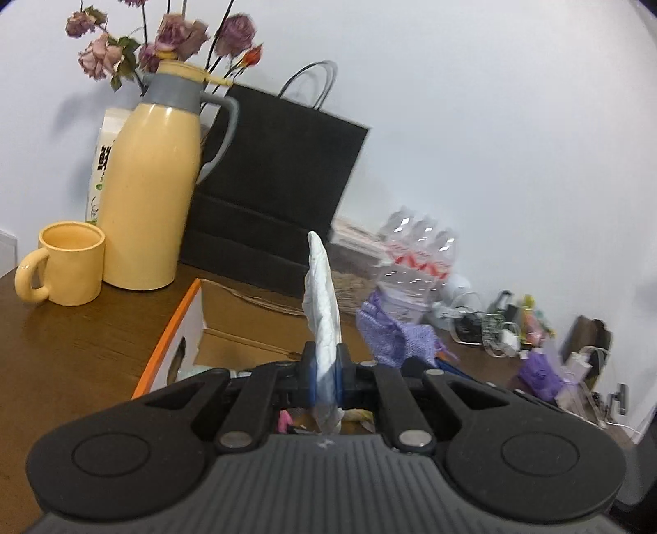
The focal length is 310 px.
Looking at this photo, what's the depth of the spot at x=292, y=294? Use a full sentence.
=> The spot at x=292, y=294 lies at roughly 55.6 cm from the camera.
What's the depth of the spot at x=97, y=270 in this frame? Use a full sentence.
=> Relative to the camera, the spot at x=97, y=270 sits at a depth of 30.5 cm.
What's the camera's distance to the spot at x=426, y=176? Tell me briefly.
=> The depth at the spot at x=426, y=176 is 62.5 cm.
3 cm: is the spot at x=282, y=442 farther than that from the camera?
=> yes
